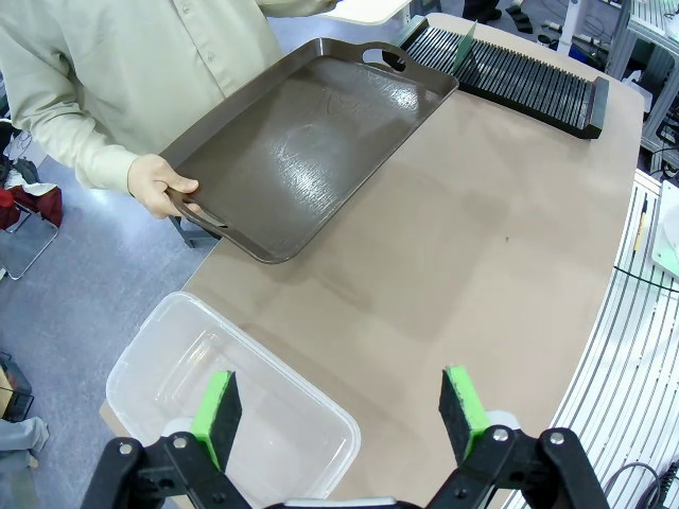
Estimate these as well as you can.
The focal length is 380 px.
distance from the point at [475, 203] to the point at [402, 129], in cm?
19.6 centimeters
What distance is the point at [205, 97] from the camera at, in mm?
579 millimeters
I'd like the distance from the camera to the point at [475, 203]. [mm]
594 millimeters
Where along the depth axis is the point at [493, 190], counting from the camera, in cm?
59.9 centimeters
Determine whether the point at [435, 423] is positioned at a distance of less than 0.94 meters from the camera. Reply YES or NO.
YES
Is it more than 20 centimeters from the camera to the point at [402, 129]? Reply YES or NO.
YES
